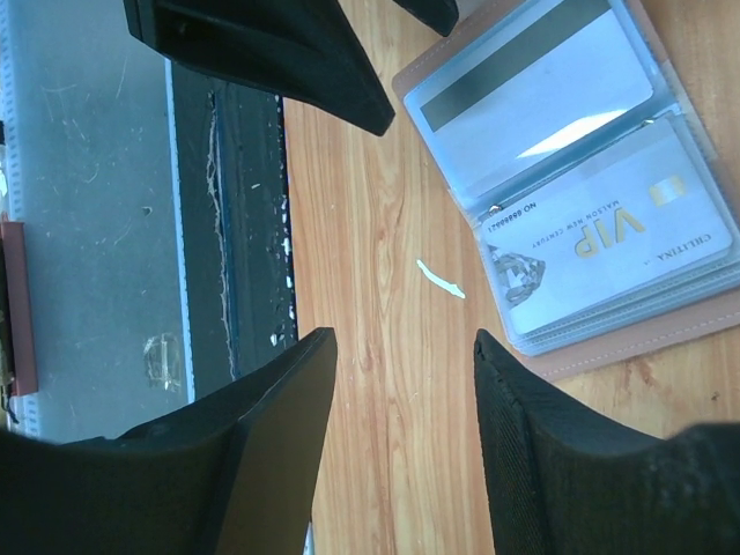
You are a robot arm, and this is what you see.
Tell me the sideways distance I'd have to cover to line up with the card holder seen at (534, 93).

Close to 5.2 cm right.

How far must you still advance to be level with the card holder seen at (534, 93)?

About 10.5 cm.

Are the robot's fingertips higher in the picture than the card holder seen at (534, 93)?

No.

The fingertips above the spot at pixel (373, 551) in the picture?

Yes.

